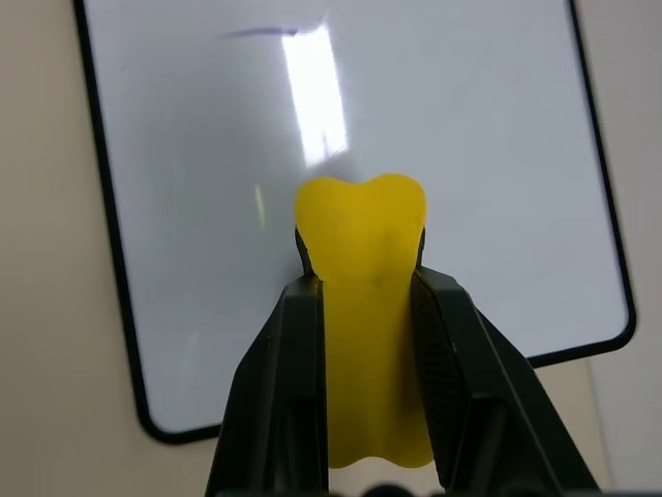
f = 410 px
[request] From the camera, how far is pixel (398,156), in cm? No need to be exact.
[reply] About 17 cm.
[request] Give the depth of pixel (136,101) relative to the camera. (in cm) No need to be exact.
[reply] Around 17 cm.
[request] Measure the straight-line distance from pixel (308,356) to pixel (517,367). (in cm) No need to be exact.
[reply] Looks like 3 cm.
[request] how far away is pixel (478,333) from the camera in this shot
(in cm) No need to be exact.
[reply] Close to 7 cm.
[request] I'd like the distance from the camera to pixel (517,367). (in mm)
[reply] The camera is 66 mm from pixel (517,367).
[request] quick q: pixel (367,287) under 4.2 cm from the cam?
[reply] No.
